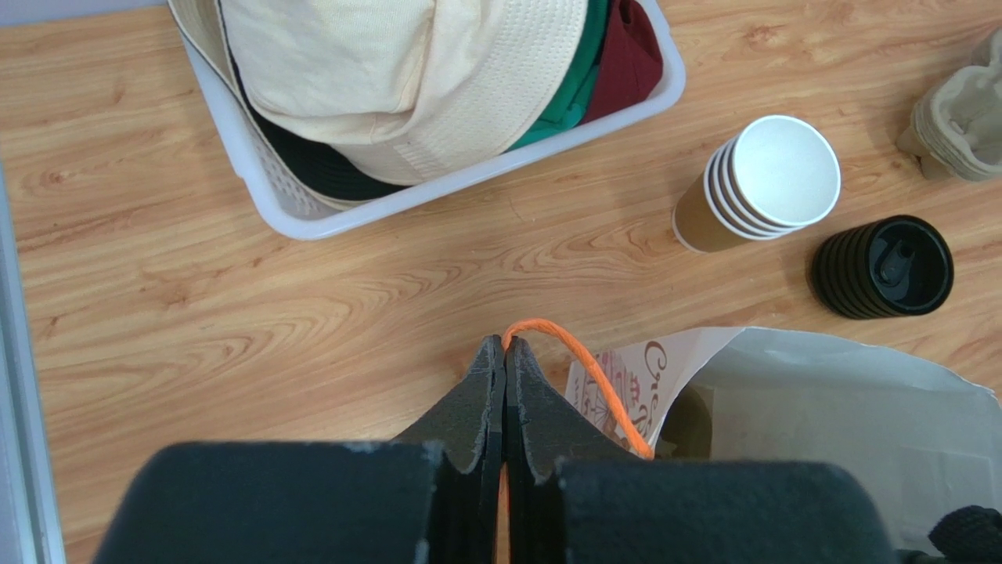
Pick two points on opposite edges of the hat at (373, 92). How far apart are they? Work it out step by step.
Physical span ≈ 20.5 cm
Opposite edges: (246, 92), (555, 92)
Apparent span = 555 - 246 = 309 px
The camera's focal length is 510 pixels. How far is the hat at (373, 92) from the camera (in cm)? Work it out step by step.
Distance from the camera = focal length * physical span / apparent span = 510 * 20.5 / 309 = 33.8 cm
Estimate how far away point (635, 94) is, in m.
0.395
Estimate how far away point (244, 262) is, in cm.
43.6
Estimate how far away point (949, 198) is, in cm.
55.4
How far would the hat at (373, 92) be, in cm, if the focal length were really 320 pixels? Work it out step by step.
Distance from the camera = focal length * physical span / apparent span = 320 * 20.5 / 309 = 21.2 cm
